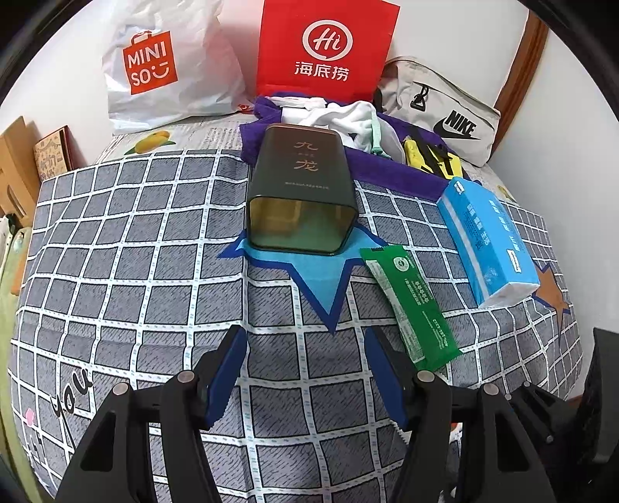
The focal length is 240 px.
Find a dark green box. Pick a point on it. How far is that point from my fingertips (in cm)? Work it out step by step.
Where the fingertips would meet: at (305, 330), depth ≈ 13.1 cm
Dark green box: at (301, 203), depth ≈ 15.7 cm
Forward = object depth − fingertip depth = 15.7 − 13.1 = 2.6 cm
Right of the fingertips ≈ -0.2 cm
Down from the fingertips ≈ -7.9 cm
Straight-line distance = √(forward² + right² + down²) = √(2.6² + (-0.2)² + (-7.9)²) = 8.3 cm
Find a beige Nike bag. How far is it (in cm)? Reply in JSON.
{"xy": [420, 96], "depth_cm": 34.6}
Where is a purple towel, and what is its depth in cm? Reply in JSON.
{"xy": [383, 171], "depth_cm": 26.0}
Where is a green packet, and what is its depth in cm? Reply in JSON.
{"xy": [424, 329], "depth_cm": 17.7}
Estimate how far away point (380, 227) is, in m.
0.235
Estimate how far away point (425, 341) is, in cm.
17.0
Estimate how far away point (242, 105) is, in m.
0.350
